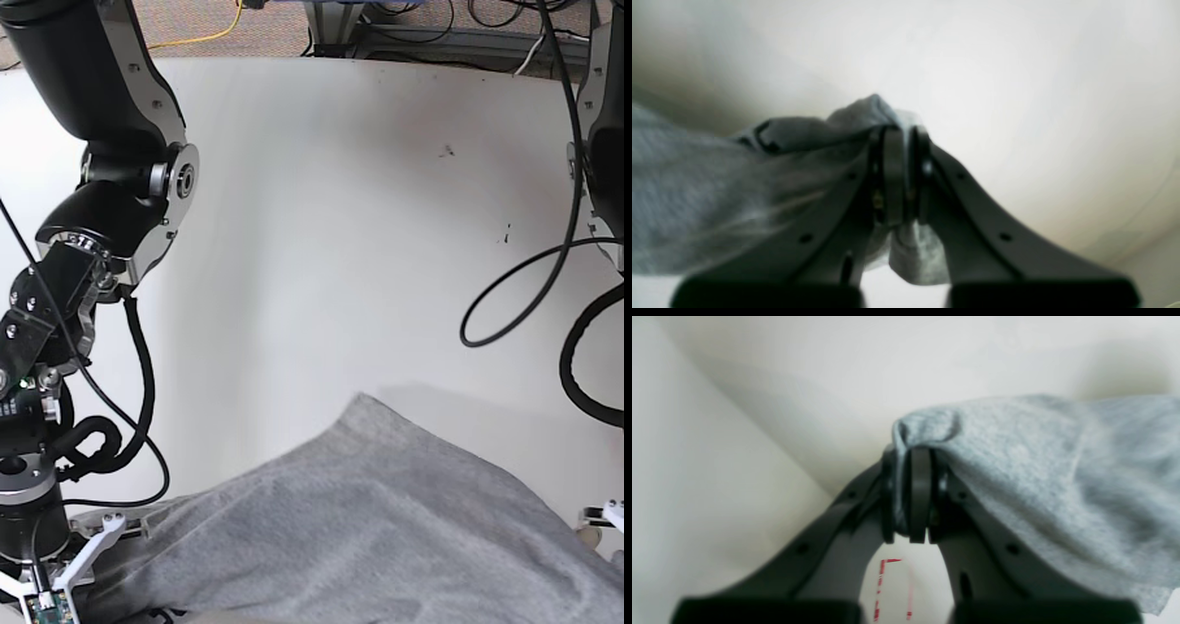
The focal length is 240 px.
1. Tell me how far into the scene the spot at (818, 218) sits, measured from the camera. Write numbers in words.
seven centimetres
2. I need to know if the spot at (804, 251) is closer than 10 centimetres to the camera. Answer yes or no.
yes
3. How far would I have to move to get from the spot at (1014, 261) to the spot at (818, 218) in a straight line? Write numbers in words.
five centimetres
4. Say the depth of the spot at (1014, 261). Write numbers in words.
five centimetres
5. Find the distance between the spot at (1025, 250) and the camera. Write numbers in words.
six centimetres
6. From this vantage point, how far off is the spot at (1010, 258)? Write numbers in words.
five centimetres
7. Not the pixel distance, the real one: how far is the spot at (1025, 250) from the spot at (804, 251)? Write numbers in words.
five centimetres
